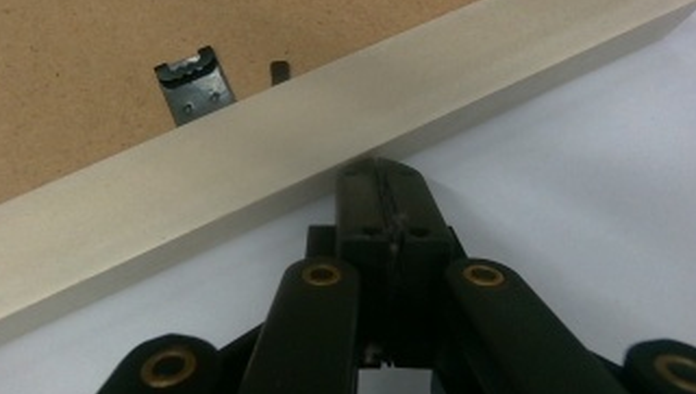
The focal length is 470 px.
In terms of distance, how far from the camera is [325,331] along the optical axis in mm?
60

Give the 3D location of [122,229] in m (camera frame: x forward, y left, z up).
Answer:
(0.096, 0.047, -0.007)

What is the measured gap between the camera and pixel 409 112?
10.5 centimetres

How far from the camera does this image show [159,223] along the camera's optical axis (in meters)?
0.096

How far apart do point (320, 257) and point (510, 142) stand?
7.1cm

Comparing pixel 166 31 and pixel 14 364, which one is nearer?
pixel 14 364

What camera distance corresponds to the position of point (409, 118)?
0.343ft

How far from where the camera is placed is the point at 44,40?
5.49 inches

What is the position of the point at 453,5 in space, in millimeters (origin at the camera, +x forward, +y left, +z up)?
(135, -30, 55)

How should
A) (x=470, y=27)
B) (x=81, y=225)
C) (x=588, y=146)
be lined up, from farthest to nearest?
(x=588, y=146), (x=470, y=27), (x=81, y=225)

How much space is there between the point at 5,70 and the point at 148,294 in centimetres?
8.6

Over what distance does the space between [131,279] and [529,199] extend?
0.103 m

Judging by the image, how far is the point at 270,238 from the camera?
114 mm

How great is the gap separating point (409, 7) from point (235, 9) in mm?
53

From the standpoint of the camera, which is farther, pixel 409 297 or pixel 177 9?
pixel 177 9

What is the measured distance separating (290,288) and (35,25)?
13.4 cm

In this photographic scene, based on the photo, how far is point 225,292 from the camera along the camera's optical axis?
0.108 metres

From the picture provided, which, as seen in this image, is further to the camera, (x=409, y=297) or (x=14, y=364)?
(x=14, y=364)

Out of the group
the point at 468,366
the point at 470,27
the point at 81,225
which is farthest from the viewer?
the point at 470,27

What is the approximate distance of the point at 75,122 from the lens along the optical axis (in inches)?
4.93

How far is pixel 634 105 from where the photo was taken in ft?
0.458

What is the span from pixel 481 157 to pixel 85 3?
132mm

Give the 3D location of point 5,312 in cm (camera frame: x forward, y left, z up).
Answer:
(9.1, 6.8, -2.3)
